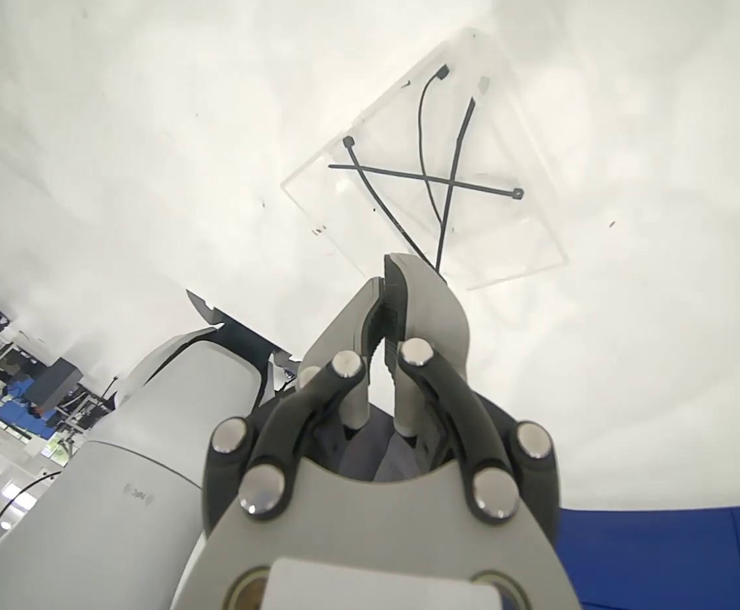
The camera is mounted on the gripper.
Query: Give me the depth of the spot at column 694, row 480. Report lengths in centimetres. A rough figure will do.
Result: 29 cm
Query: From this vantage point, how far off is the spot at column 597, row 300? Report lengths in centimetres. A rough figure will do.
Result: 18 cm
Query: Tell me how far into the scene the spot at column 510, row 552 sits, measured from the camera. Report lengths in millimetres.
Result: 54 mm
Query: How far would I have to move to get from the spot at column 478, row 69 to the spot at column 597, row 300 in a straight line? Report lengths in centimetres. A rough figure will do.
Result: 14 cm
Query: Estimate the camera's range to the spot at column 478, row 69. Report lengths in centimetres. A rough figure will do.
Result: 11 cm
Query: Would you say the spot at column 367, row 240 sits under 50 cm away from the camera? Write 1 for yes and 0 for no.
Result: 1
